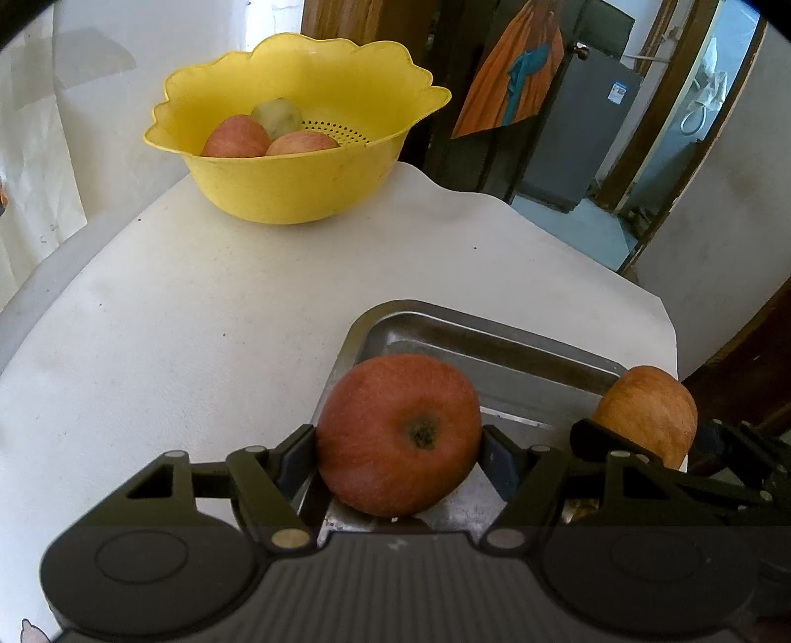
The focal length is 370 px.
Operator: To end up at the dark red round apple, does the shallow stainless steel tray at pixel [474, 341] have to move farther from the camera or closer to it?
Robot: Closer.
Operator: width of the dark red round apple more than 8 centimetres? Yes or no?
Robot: No.
